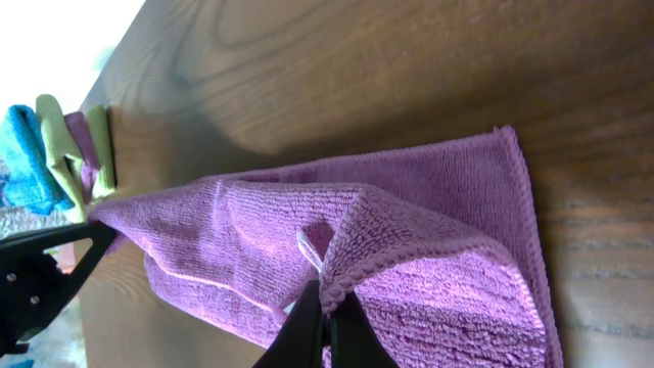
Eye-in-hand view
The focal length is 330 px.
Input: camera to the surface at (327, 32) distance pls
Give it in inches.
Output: Estimated at 7.1in.
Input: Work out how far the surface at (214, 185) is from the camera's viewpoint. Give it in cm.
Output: I'd say 22.1cm.
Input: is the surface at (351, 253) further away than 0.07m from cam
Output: yes
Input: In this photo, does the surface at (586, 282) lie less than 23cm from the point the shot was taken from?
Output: yes
